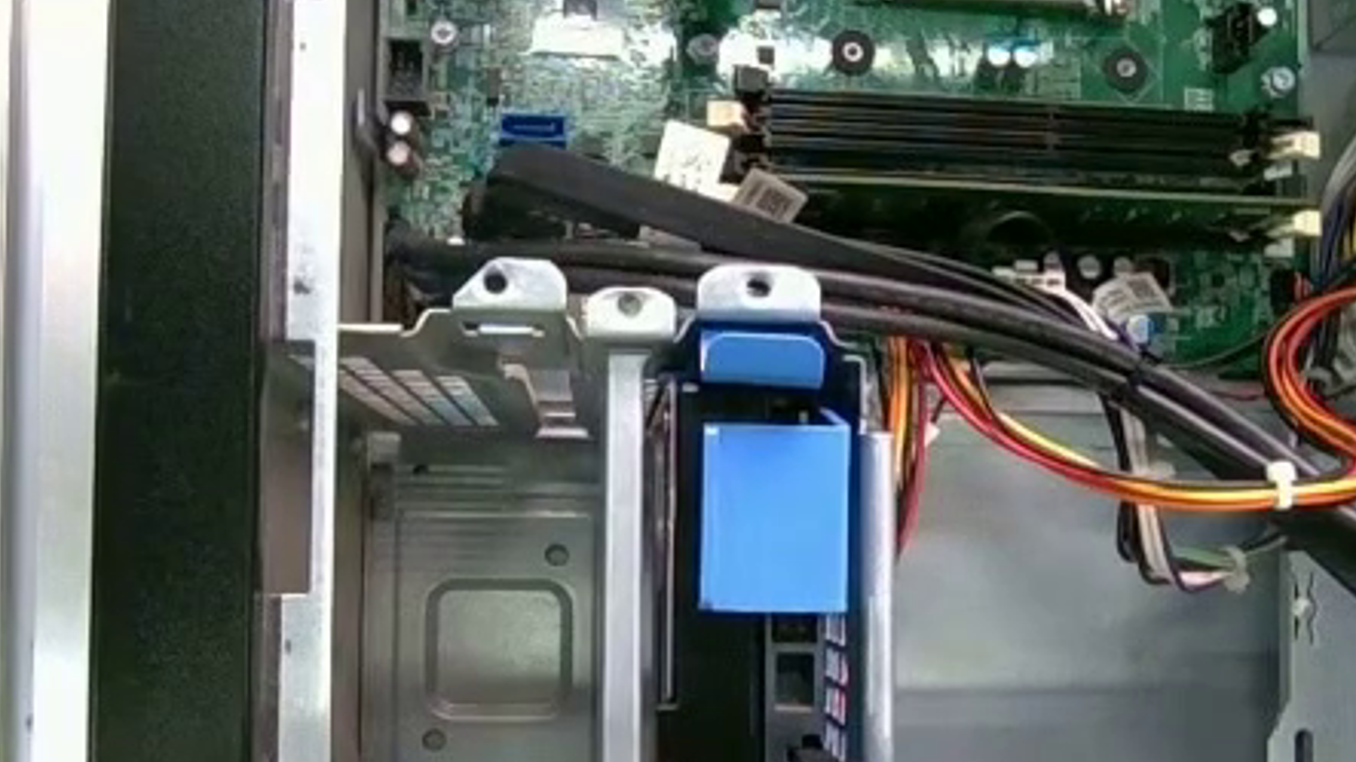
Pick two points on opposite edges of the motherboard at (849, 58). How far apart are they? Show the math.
Physical size ≈ 24.3 cm
Edge pixels: (387, 58), (1299, 58)
Size in the image = 1299 - 387 = 912 px
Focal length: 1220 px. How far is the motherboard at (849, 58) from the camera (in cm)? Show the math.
Depth = focal length * physical size / size in the image = 1220 * 24.3 / 912 = 32.5 cm
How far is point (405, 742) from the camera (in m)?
0.309
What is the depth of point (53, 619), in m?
0.302
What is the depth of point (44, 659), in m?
0.301
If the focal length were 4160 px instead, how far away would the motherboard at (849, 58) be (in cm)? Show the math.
Depth = focal length * physical size / size in the image = 4160 * 24.3 / 912 = 110.8 cm
